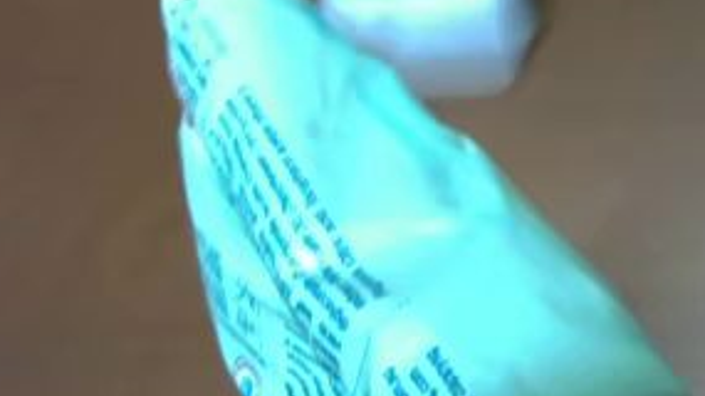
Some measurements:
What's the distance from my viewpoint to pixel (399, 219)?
Pixel (399, 219) sits about 8.5 cm away.
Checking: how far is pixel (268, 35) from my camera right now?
9.5 cm.
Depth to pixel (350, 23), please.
The camera is 38.4 cm from pixel (350, 23).
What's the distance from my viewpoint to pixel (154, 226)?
Looks like 46.1 cm.
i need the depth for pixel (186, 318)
43.2 cm from the camera.
